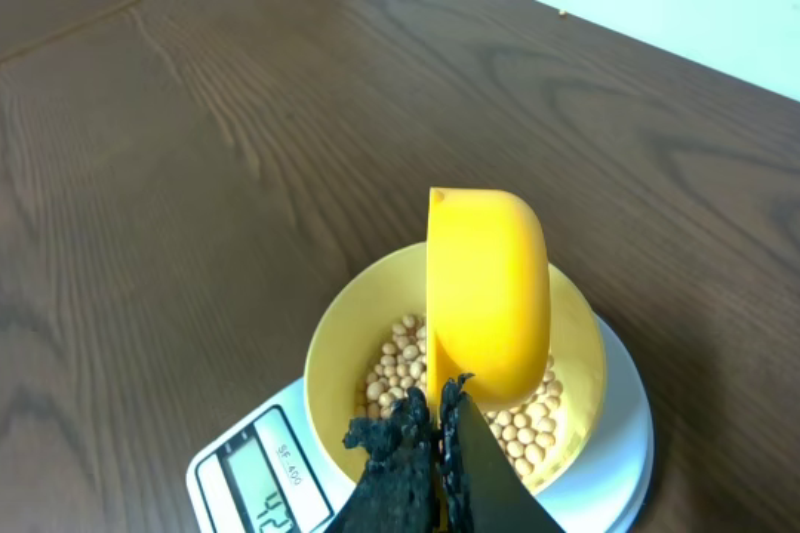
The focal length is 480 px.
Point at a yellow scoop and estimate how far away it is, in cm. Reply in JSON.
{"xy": [486, 264], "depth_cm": 11.1}
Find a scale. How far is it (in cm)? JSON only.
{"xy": [268, 487], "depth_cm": 23.6}
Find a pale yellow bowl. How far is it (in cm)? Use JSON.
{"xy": [384, 295], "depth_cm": 23.5}
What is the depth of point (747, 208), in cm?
30.9
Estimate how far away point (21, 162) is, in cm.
49.5
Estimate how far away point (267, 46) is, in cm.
55.7
